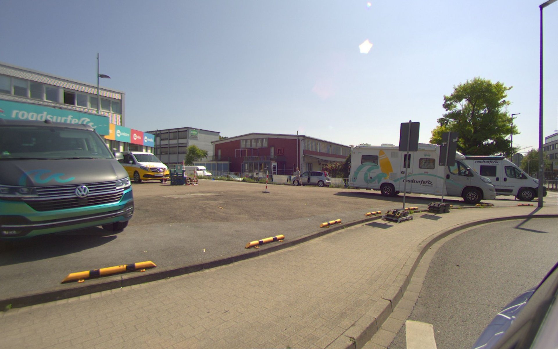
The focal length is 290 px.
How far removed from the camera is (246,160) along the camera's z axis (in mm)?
50161

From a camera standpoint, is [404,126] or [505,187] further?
[505,187]

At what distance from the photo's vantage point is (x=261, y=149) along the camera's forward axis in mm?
54345

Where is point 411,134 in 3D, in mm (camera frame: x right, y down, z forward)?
(4530, -1187, 9627)

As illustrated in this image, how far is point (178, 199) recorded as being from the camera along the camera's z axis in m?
8.44

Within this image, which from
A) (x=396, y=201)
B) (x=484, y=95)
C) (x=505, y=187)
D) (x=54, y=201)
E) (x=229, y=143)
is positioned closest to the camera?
(x=54, y=201)

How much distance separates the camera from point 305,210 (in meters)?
8.54

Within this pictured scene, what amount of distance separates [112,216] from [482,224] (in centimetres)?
1005

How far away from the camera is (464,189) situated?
45.2 ft

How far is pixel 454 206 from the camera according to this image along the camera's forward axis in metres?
12.0

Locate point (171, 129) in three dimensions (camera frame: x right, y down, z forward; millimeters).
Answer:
(-24415, -9543, 68231)

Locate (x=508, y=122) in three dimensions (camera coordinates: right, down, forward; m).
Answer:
(28.06, -5.65, 34.73)

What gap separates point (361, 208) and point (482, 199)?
291 inches

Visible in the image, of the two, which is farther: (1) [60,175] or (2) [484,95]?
(2) [484,95]

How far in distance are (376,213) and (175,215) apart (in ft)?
19.4

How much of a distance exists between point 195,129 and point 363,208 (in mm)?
62464

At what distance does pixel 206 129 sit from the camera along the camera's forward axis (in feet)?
231

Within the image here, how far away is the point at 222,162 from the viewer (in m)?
55.2

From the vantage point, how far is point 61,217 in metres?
4.02

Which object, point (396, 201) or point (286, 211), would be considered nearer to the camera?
point (286, 211)

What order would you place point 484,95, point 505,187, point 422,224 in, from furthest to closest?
1. point 484,95
2. point 505,187
3. point 422,224

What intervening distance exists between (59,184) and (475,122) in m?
44.4

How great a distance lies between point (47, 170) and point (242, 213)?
4231 millimetres
